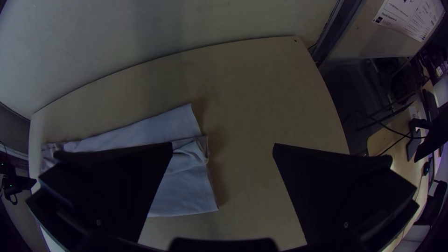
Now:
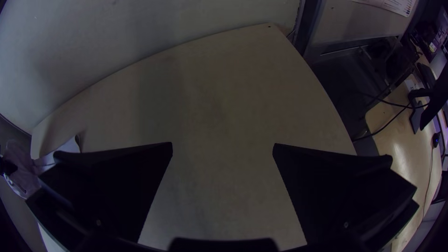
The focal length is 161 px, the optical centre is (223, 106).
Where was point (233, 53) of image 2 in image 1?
[257, 68]
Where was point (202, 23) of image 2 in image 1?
[227, 27]
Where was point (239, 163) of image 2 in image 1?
[254, 187]
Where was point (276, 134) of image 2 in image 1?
hidden
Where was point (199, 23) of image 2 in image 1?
[223, 27]
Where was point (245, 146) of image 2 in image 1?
[262, 172]
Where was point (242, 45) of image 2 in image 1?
[267, 59]
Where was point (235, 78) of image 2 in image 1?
[259, 98]
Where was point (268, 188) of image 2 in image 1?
[277, 210]
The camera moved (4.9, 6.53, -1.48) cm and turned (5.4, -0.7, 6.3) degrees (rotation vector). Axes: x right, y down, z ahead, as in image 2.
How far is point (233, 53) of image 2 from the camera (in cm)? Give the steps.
Same point in image 1: (257, 68)
Lens distortion: small
With the camera's turn undone = (257, 68) rotated by (-5.4, 0.7, -6.3) degrees = (255, 80)
Parallax in y = 80 - 53 = 27 px
Pixels from centre = 80 - 106 = -26 px
Depth = (focal length * move down - pixels from centre * move ahead) / parallax = (161 * 6.53 - (-26) * (-1.48)) / 27 = (1051.33 - 38.48) / 27 = 1012.85 / 27 = 37.5 cm
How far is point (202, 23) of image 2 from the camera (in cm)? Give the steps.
Same point in image 1: (227, 27)
Lens distortion: too large to triangulate
Depth by eye ~ 37.9 cm
